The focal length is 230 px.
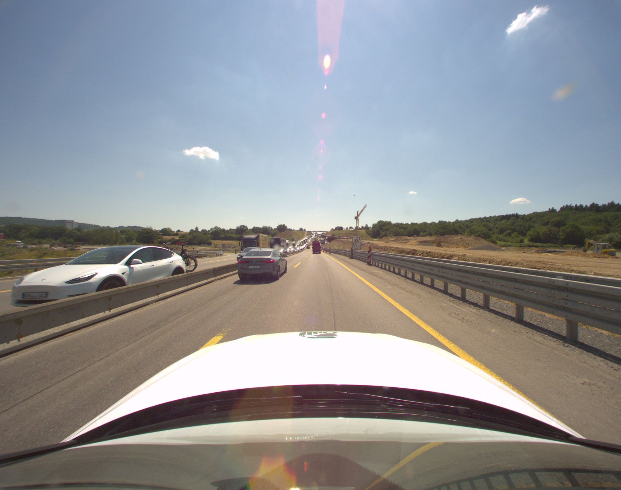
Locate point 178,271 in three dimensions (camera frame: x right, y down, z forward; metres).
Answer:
(-5.23, 1.08, 8.93)

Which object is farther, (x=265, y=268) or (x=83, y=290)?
(x=265, y=268)

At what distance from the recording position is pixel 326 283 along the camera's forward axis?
934cm

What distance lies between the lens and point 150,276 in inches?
293

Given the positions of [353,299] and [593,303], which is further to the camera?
[353,299]

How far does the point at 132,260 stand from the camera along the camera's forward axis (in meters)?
6.94

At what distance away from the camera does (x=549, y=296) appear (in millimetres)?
4105

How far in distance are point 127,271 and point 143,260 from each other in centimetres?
61

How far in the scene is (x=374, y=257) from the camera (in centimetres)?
1871

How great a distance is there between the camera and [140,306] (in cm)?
576

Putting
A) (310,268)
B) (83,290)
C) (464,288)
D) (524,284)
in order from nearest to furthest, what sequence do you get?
(524,284)
(83,290)
(464,288)
(310,268)

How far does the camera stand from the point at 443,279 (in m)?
7.82

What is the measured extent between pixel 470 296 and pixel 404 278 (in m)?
3.73

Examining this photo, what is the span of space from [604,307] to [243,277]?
8.87 m

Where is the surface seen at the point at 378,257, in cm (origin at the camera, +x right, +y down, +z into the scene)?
(472, 104, 1731)

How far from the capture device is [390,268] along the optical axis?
14.9 metres

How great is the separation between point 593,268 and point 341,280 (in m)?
12.3

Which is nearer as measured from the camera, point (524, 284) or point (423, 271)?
point (524, 284)

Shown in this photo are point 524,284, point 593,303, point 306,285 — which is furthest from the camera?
point 306,285

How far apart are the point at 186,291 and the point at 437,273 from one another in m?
8.71

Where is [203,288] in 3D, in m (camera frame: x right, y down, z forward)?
(-4.04, 1.60, 8.40)

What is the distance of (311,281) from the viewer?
998cm

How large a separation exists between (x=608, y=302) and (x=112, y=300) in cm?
874
